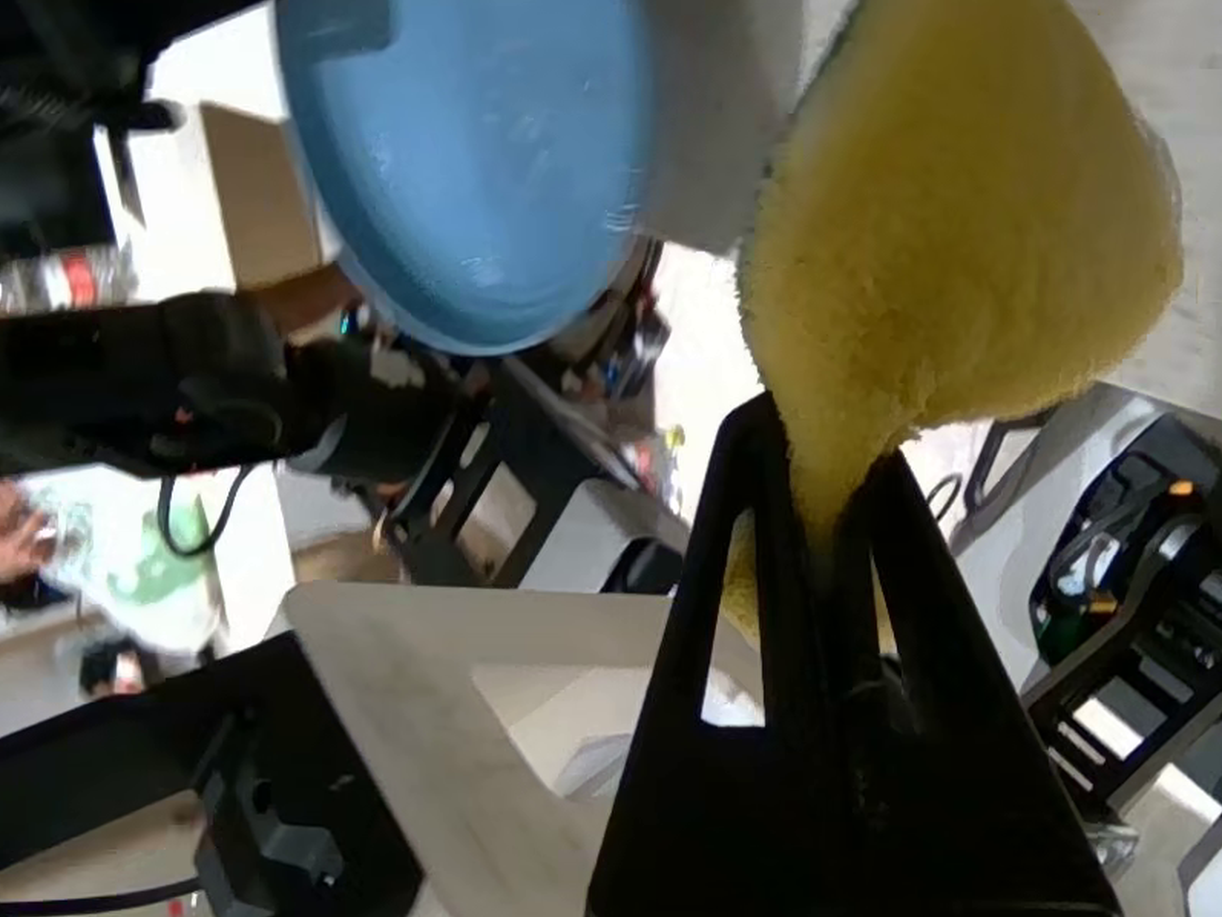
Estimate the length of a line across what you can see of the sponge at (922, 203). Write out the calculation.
True size ≈ 5.1 cm
Edges: (741, 315), (1118, 84)
Size in the image = √((1118 − 741)² + (315 − 84)²) = 442 px
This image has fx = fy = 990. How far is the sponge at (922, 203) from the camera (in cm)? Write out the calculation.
Distance from the camera = focal length × true size ÷ size in the image = 990 × 5.1 ÷ 442 = 11.4 cm
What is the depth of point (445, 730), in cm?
28.3
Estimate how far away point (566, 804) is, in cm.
28.4
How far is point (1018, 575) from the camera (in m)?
1.051
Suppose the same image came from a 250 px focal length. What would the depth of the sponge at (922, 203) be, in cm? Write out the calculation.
Distance from the camera = focal length × true size ÷ size in the image = 250 × 5.1 ÷ 442 = 2.9 cm
